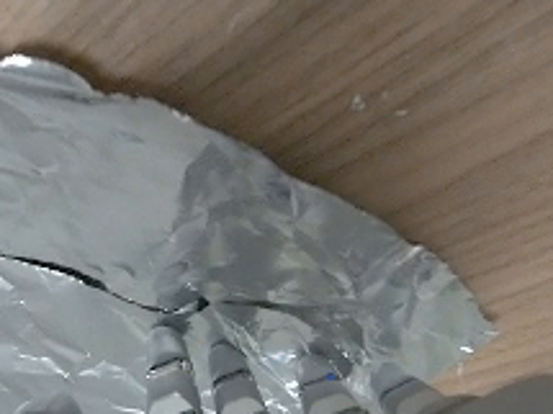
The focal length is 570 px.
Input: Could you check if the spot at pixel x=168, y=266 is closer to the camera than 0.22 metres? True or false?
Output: True.
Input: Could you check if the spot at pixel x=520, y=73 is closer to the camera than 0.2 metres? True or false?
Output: True.
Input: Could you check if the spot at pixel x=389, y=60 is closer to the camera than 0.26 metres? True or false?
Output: True.
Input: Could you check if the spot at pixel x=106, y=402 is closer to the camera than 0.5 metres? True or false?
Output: True.
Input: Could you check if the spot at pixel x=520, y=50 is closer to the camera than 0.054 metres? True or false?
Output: False.
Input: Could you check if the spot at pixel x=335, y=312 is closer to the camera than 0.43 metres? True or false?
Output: True.
